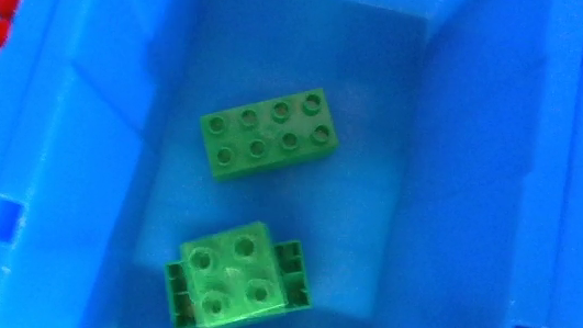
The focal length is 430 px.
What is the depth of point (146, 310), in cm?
21.7
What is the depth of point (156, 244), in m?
0.221
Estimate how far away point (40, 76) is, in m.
0.120
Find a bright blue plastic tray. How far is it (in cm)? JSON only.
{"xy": [448, 41], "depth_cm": 20.6}
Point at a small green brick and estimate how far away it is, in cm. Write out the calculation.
Location: (288, 129)
Opposite edges: (207, 149), (332, 120)
Apparent span = sqrt((332 - 207)^2 + (149 - 120)^2) = 128 px
Physical span ≈ 6.3 cm
Depth = focal length * physical span / apparent span = 430 * 6.3 / 128 = 21.2 cm
